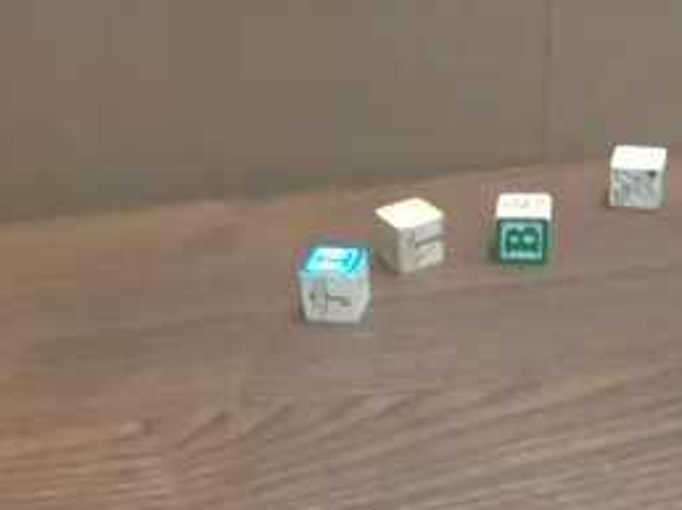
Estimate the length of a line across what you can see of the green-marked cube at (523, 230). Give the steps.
Actual size ≈ 4.0 cm
Opposite edges: (523, 194), (523, 262)
Size in the image = 262 - 194 = 68 px
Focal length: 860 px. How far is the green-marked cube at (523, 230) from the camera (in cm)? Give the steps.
Depth = focal length · actual size / size in the image = 860 · 4.0 / 68 = 50.6 cm
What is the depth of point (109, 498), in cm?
36.2
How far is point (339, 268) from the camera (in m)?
0.452
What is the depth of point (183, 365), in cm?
44.3
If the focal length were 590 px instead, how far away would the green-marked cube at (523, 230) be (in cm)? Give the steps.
Depth = focal length · actual size / size in the image = 590 · 4.0 / 68 = 34.7 cm
